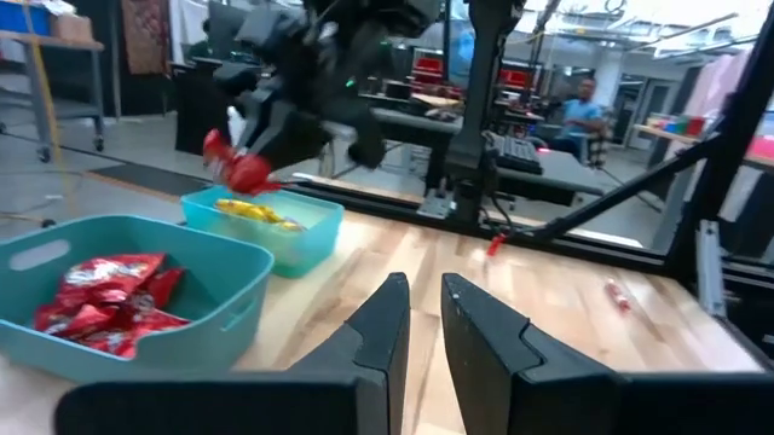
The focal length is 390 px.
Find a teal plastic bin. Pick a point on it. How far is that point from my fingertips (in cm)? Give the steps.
Where the fingertips would meet: at (426, 289), depth ≈ 11.0 cm
Teal plastic bin: at (302, 248), depth ≈ 47.0 cm
Forward = object depth - fingertip depth = 47.0 - 11.0 = 36.0 cm
Right of the fingertips ≈ -11.5 cm
Down from the fingertips ≈ 1.4 cm
Distance = √(forward² + right² + down²) = √(36.0² + (-11.5)² + 1.4²) = 37.8 cm
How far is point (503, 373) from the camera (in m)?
0.062
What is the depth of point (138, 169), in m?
3.473
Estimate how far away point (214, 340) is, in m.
0.281
